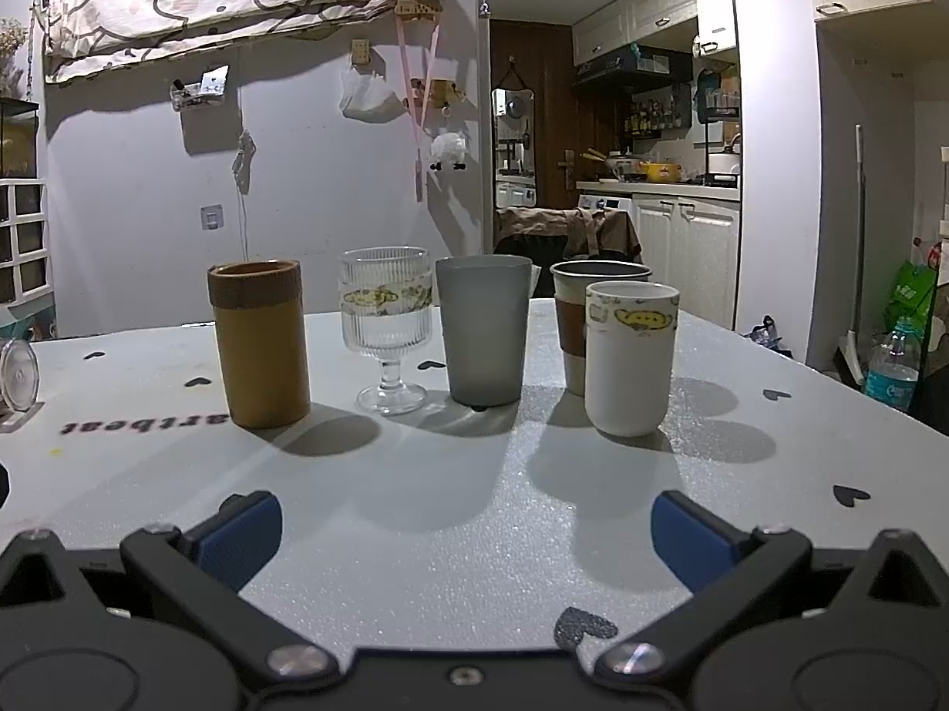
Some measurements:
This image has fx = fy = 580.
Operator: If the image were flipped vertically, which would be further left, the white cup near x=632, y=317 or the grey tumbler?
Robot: The grey tumbler.
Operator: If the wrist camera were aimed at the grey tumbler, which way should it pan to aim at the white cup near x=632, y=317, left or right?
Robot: Right.
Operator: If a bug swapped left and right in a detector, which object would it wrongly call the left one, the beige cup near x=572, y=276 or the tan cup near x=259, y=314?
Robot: The beige cup.
